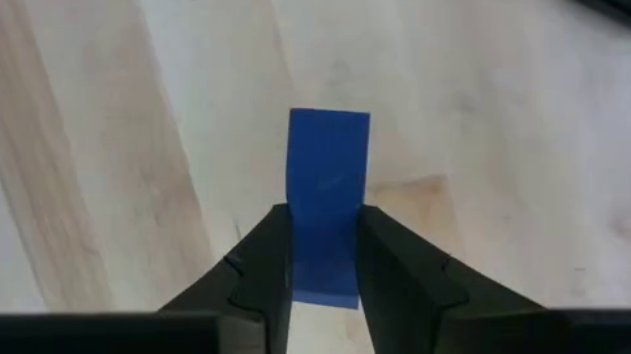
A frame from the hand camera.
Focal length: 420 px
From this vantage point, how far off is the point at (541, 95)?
~0.146 m
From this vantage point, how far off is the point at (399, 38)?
~0.145 m
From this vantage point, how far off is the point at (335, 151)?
~0.097 m
